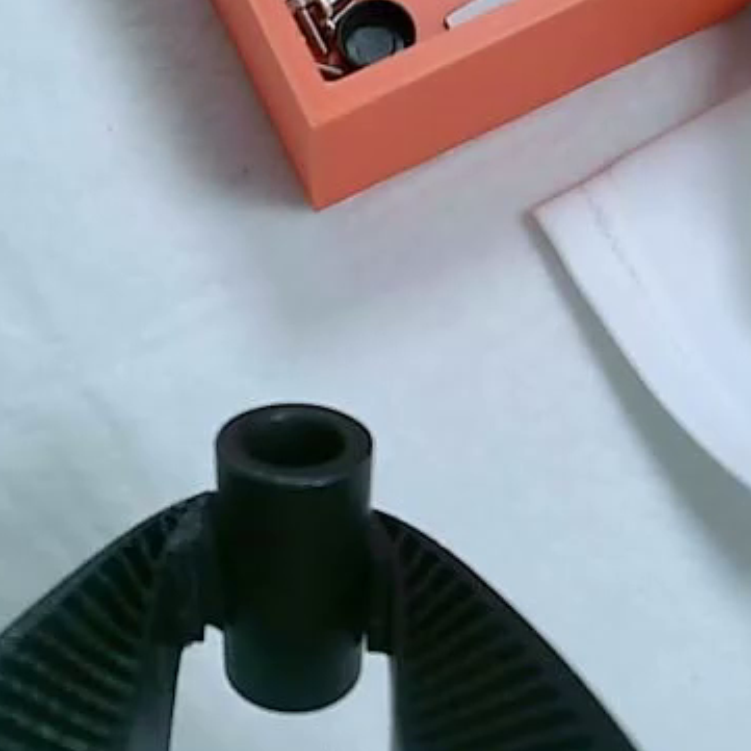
Does the black sleeve have a width larger than 2 inches?
No.
The black sleeve length, in inches?
1.7 inches.
